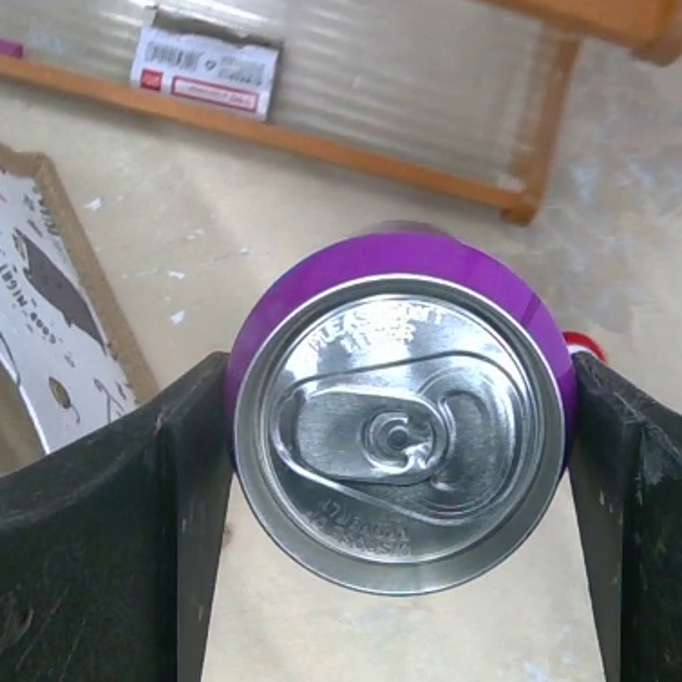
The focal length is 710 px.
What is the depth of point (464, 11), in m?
0.398
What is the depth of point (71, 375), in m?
0.251
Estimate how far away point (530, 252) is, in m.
0.398
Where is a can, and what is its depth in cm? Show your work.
Pixel: (402, 388)
Endpoints: (316, 573), (477, 251)
Apparent span = sqrt((477 - 316)^2 + (573 - 251)^2) = 360 px
Physical span: about 6.2 cm
Depth = focal length * physical span / apparent span = 710 * 6.2 / 360 = 12.2 cm
